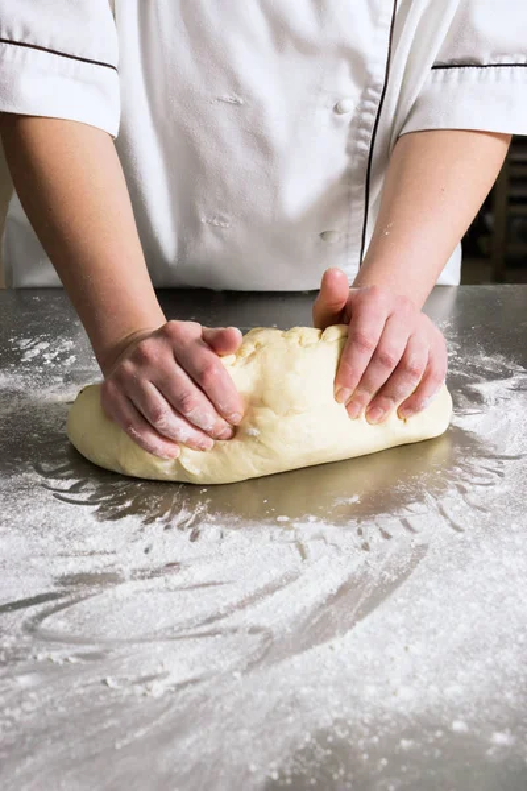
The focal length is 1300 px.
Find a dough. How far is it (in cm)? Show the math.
Pixel: (268, 418)
Endpoints: (73, 442), (447, 392)
Size in the image = sqrt((447 - 73)^2 + (442 - 392)^2) = 377 px
Actual size: about 29.5 cm
Depth = focal length * actual size / size in the image = 1300 * 29.5 / 377 = 101.7 cm
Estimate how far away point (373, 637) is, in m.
0.830
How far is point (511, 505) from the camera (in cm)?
96.9
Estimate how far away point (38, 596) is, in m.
0.870
